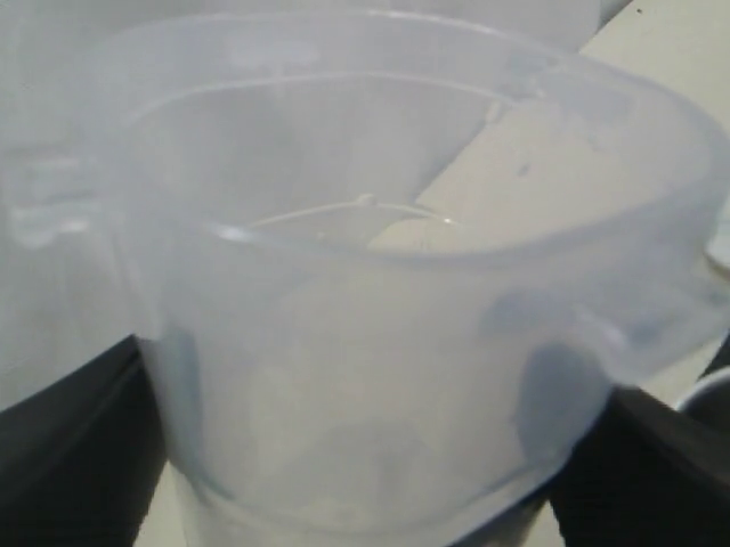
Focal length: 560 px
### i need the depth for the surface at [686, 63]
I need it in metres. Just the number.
0.422

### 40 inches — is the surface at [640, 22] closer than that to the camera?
Yes.

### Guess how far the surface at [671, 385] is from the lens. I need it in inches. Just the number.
9.6

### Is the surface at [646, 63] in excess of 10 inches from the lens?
Yes.

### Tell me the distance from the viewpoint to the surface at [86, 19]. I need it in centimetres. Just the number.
28.7

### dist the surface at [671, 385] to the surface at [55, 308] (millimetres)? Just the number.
306

